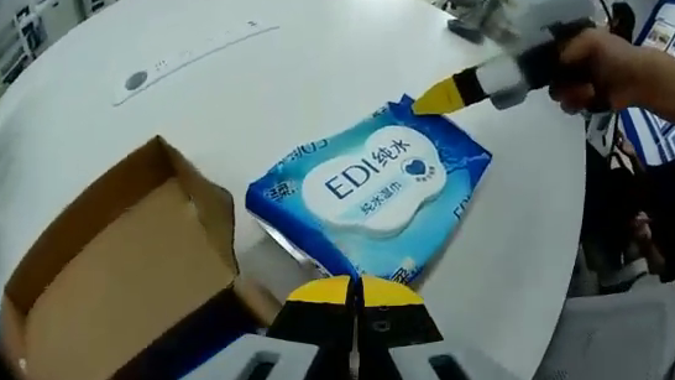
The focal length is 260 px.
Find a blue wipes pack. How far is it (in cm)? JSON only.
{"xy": [371, 198], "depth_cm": 16.3}
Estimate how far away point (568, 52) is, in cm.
12.6
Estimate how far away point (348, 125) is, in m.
0.280
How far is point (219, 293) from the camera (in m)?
0.090
